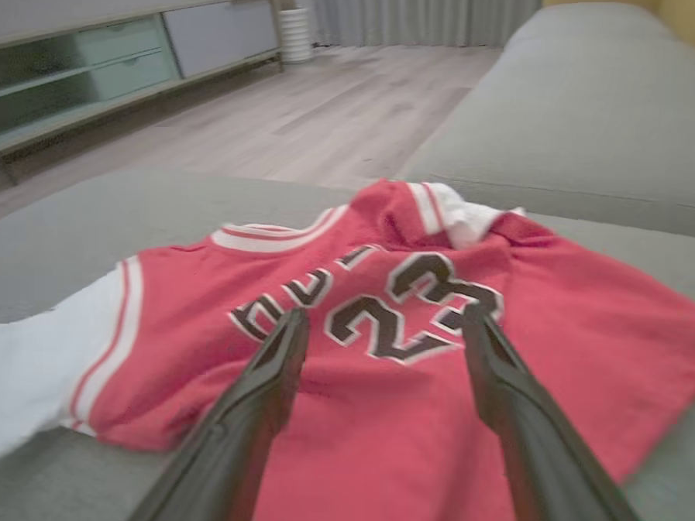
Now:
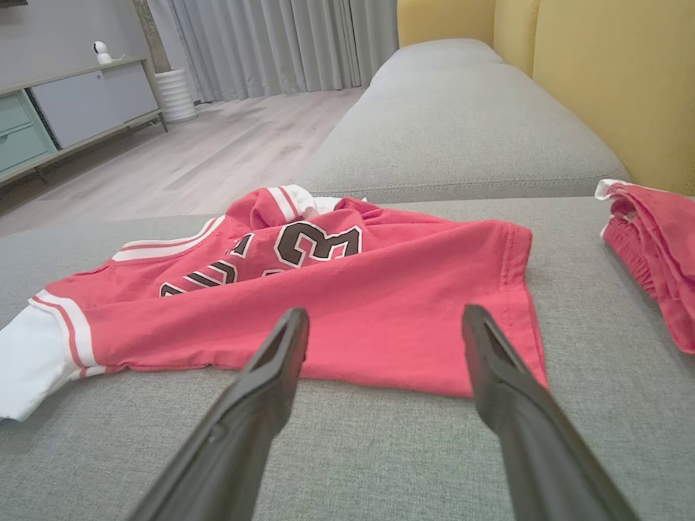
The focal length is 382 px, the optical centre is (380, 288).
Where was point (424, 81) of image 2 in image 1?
[581, 52]
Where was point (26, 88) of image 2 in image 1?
[161, 12]
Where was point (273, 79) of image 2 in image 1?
[395, 28]
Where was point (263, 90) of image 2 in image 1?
[382, 38]
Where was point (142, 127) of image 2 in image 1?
[260, 65]
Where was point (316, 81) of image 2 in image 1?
[439, 35]
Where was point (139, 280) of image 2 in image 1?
[234, 279]
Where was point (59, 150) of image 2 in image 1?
[181, 79]
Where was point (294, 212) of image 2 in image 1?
[439, 223]
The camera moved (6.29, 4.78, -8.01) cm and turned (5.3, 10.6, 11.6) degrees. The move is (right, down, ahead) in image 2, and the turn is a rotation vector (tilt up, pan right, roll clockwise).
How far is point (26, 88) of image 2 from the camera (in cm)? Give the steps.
Same point in image 1: (161, 12)
Lens distortion: too large to triangulate
Estimated depth ≈ 179.4 cm
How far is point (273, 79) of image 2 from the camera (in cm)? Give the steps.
Same point in image 1: (395, 28)
Lens distortion: small
Without the rotation = (395, 28) rotated by (-5.3, -10.6, -11.6) degrees = (278, 81)
Disparity in x = 278 − 273 = 5 px, too small to triangulate
Estimated depth ≈ 352.4 cm
